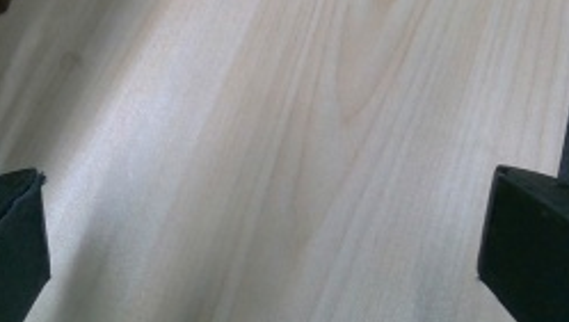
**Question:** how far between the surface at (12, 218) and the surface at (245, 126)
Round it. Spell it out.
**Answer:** Eight centimetres

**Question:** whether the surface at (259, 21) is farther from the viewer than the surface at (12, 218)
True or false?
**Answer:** True

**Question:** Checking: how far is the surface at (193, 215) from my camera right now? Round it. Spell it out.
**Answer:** Thirteen centimetres

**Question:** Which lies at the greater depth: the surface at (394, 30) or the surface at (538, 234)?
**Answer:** The surface at (394, 30)

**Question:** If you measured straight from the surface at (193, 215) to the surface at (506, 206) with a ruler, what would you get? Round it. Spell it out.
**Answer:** Seven centimetres

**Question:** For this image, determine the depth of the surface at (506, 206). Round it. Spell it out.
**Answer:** Nine centimetres

